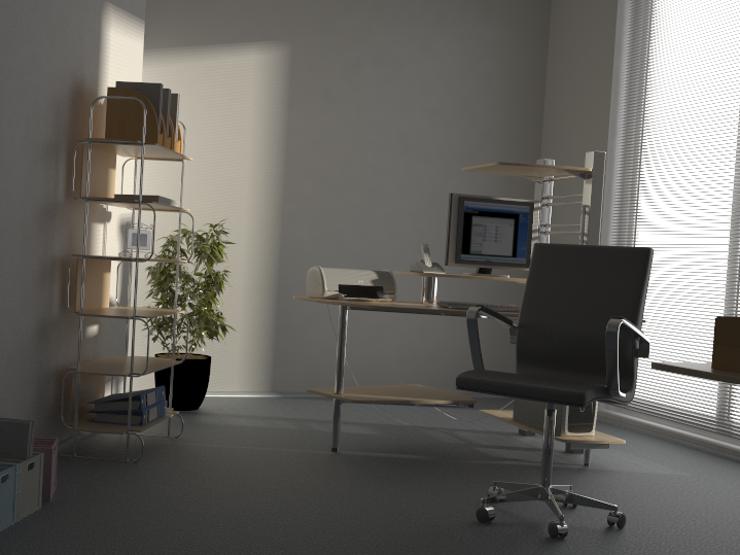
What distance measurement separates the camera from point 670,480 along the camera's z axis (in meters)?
4.24

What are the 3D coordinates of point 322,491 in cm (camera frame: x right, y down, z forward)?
(-19, 85, 362)

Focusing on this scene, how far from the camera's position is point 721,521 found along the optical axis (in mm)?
3557

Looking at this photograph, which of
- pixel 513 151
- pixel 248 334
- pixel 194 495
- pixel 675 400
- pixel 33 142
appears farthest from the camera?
pixel 513 151

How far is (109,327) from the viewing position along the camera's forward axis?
15.2 ft

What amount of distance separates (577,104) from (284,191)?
2119 mm

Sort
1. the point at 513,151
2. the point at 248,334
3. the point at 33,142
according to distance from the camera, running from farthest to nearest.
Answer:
the point at 513,151 → the point at 248,334 → the point at 33,142

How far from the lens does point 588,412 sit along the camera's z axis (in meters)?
4.46

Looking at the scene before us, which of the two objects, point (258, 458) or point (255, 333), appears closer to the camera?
point (258, 458)

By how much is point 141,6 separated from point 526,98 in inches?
118

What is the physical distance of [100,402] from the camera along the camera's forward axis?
13.3 ft

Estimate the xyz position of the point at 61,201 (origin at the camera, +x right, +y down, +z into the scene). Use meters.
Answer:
(-1.35, -0.33, 3.97)

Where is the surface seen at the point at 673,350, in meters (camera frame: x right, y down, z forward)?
(1.85, 0.45, 5.59)

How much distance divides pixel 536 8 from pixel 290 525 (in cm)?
478

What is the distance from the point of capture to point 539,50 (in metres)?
6.73

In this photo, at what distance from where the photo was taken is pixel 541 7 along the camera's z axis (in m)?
6.72

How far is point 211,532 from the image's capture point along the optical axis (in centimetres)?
298

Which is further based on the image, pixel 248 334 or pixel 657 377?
pixel 248 334

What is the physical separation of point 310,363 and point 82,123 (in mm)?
2544

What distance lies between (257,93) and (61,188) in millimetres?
2233

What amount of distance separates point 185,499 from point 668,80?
395 cm

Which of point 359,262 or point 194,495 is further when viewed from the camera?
point 359,262

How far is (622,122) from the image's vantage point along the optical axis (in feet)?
19.9
